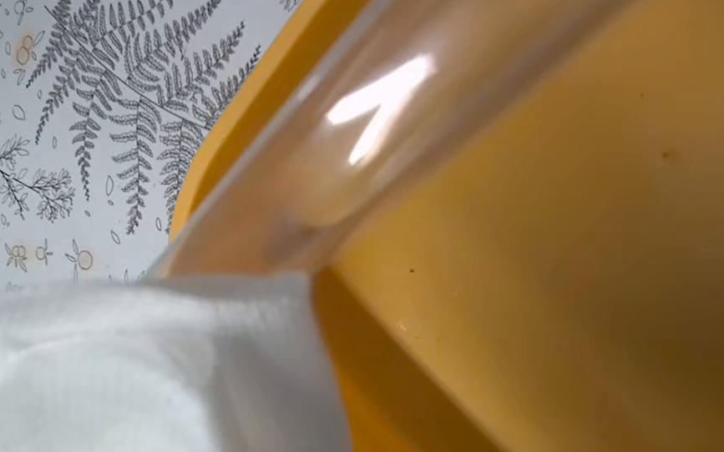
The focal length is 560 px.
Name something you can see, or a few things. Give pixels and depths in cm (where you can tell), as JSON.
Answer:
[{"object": "shallow orange plastic tray", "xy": [696, 401], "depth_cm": 17.9}, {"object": "small white folded cloth", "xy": [146, 419]}, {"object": "clear plastic tube", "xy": [418, 115]}]

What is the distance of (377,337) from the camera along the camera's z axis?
7.74 inches

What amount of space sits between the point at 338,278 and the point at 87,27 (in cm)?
16.3

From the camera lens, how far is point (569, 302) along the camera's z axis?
18.8 centimetres

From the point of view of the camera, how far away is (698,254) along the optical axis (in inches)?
7.23

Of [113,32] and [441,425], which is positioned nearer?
[441,425]

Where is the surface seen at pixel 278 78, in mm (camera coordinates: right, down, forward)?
(-23, -36, 151)

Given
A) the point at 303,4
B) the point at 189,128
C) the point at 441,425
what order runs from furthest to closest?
the point at 189,128 → the point at 441,425 → the point at 303,4

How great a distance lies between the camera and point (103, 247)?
0.23 m

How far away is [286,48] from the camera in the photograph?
0.486 ft

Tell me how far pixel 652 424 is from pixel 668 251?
4.5 cm

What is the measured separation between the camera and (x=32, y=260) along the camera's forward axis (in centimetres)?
23.7

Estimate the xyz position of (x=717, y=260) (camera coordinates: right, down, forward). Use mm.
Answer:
(90, 10, 183)

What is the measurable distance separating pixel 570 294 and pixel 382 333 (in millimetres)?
55

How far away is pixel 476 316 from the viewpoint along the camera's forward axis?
0.631ft

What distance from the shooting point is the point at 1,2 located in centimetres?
26.0

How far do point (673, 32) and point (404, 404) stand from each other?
125 millimetres
